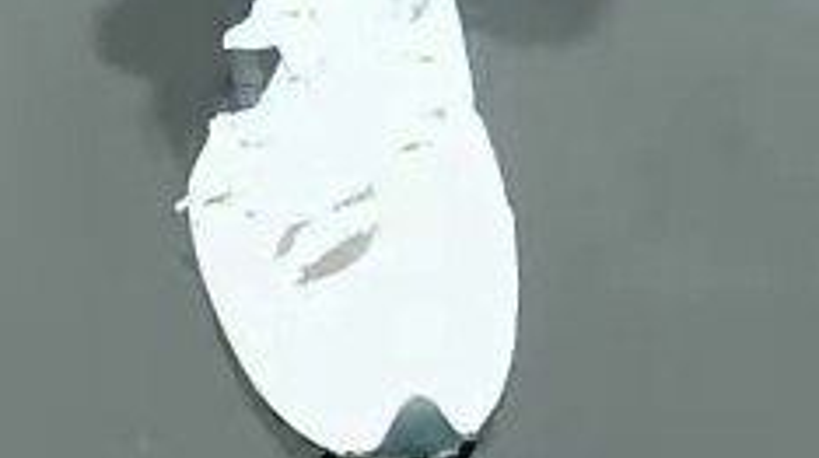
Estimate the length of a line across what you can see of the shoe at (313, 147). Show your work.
Physical size ≈ 10.1 cm
Opposite edges: (190, 178), (478, 106)
Size in the image = √((478 − 190)² + (178 − 106)²) = 297 px
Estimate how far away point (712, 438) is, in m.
0.249
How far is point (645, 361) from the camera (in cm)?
26.2
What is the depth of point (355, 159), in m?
0.225
